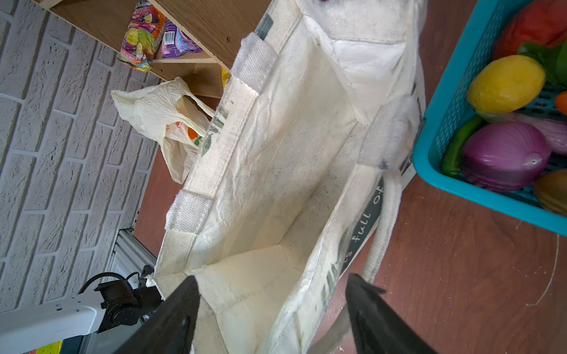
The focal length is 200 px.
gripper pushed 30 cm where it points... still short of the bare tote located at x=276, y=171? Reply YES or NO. NO
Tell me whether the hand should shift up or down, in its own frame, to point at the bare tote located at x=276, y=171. down
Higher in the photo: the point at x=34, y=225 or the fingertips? the point at x=34, y=225
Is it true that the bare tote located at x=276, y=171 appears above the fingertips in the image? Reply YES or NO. YES
